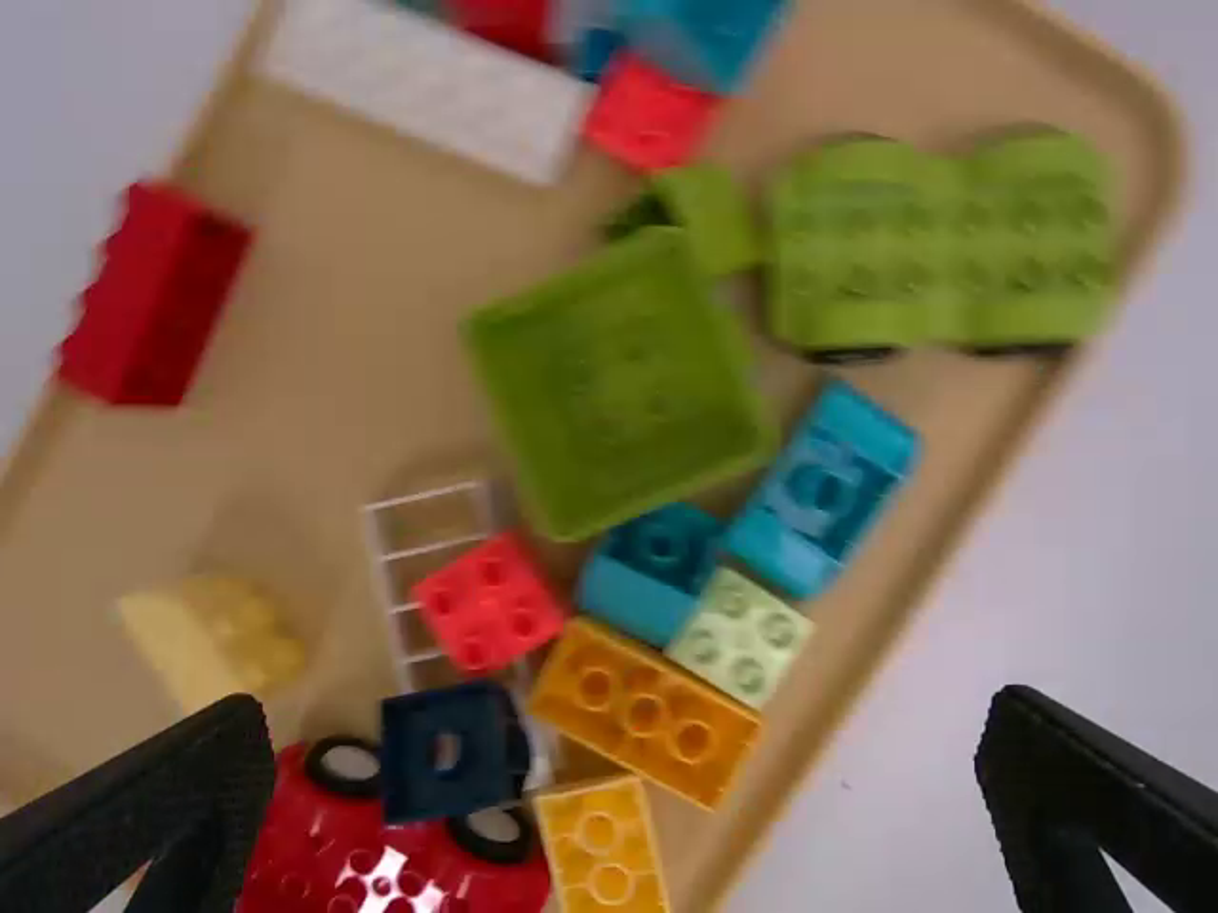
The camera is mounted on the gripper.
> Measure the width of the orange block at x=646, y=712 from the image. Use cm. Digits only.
3.6
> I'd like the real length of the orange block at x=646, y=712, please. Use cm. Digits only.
6.4
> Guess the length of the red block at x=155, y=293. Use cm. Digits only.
6.5
